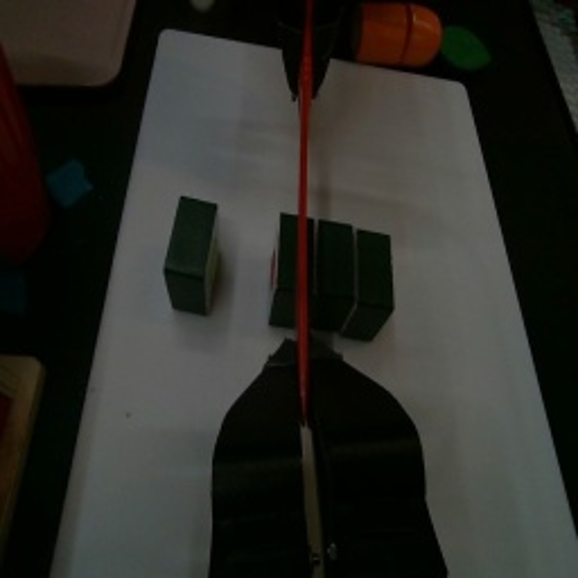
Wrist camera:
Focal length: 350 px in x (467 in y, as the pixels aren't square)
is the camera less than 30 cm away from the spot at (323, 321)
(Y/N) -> Y
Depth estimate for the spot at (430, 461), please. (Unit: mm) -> 178 mm
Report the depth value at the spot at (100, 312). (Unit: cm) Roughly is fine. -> 18 cm
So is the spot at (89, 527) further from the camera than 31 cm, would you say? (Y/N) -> N
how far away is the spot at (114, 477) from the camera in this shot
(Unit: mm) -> 152 mm
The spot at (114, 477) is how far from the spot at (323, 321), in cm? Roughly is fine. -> 11 cm
